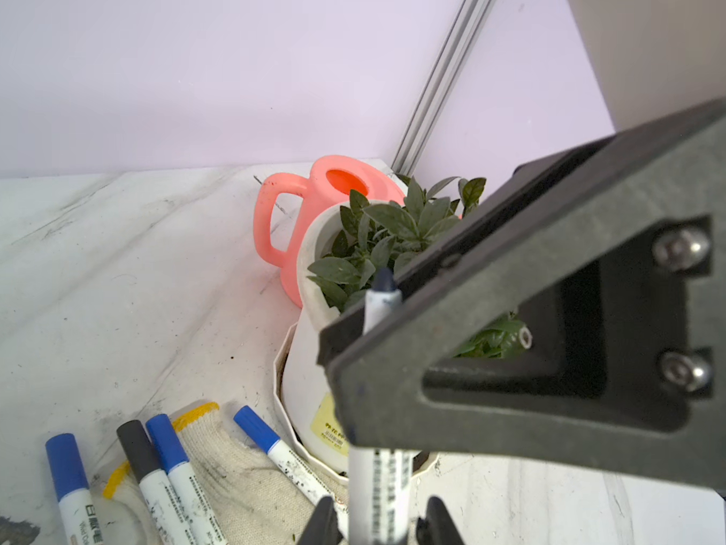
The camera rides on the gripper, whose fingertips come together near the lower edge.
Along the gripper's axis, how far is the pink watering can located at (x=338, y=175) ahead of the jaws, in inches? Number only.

11.2

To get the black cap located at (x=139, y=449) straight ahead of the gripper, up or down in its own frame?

down

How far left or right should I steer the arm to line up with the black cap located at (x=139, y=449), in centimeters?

left 14.5

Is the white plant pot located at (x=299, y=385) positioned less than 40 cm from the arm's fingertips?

yep

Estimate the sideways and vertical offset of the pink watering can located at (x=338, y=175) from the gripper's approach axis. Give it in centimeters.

left 3.8, up 4.4

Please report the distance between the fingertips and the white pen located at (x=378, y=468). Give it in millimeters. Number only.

30

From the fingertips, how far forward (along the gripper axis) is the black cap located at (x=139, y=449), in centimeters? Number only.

9.9

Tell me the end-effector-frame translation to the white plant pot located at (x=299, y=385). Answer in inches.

left 2.2, down 2.5, forward 5.5

